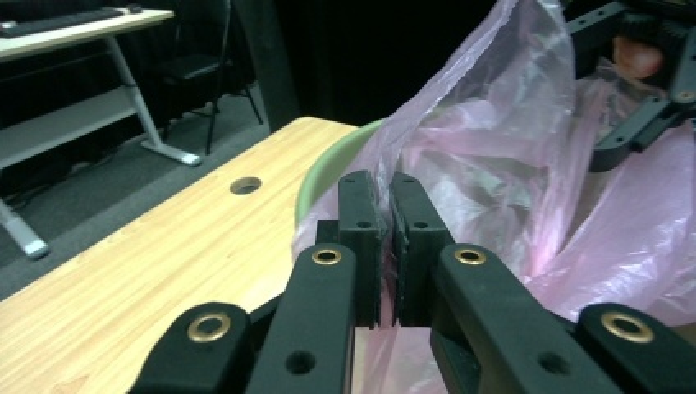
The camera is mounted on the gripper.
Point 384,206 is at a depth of 99 millimeters.
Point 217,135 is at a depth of 2137 millimeters.
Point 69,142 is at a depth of 1895 millimeters.
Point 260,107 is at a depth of 2355 millimeters.
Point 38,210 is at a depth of 1682 millimeters.
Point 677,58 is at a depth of 192 millimeters.
